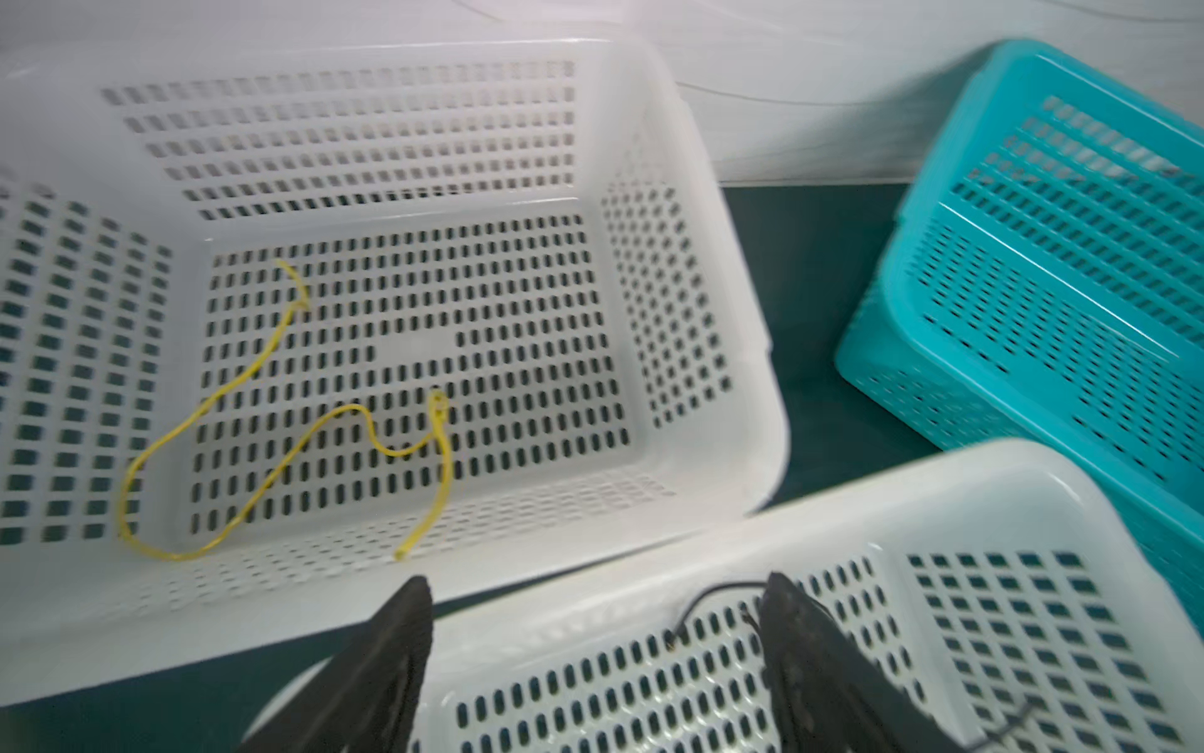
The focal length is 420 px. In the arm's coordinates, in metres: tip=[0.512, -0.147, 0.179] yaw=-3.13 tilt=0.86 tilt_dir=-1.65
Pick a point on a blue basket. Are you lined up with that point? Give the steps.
Blue basket: pixel (1026, 325)
Spot straight below the gripper: (578, 581)
Gap right in the image ≈ 0.360 m
Gap up in the image ≈ 0.161 m
Image right, in the arm's axes = (cos(yaw), sin(yaw)) = (cos(-3.13), sin(-3.13)) = (-1.000, -0.012)
Image up, in the arm's axes = (-sin(yaw), cos(yaw)) = (0.012, -1.000)
Move = gap right · image right + gap up · image up = 0.360 · (-1.000, -0.012) + 0.161 · (0.012, -1.000) = (-0.358, -0.165) m
Goal = tip + move = (0.512, -0.147) + (-0.358, -0.165) = (0.154, -0.312) m
Length of the move = √((-0.358)² + (-0.165)²) = 0.394 m
Lined up (within 0.02 m)? 0.394 ≥ 0.02, so no
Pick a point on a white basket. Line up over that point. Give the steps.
White basket: pixel (478, 184)
Spot straight below the gripper: (578, 581)
Gap right in the image ≈ -0.069 m
Gap up in the image ≈ 0.235 m
Image right, in the arm's axes = (cos(yaw), sin(yaw)) = (cos(-3.13), sin(-3.13)) = (-1.000, -0.012)
Image up, in the arm's axes = (-sin(yaw), cos(yaw)) = (0.012, -1.000)
Move = gap right · image right + gap up · image up = -0.069 · (-1.000, -0.012) + 0.235 · (0.012, -1.000) = (0.072, -0.234) m
Goal = tip + move = (0.512, -0.147) + (0.072, -0.234) = (0.584, -0.381) m
Length of the move = √(0.072² + (-0.234)²) = 0.245 m
Lined up before the move (within 0.02 m)? 0.245 ≥ 0.02, so no
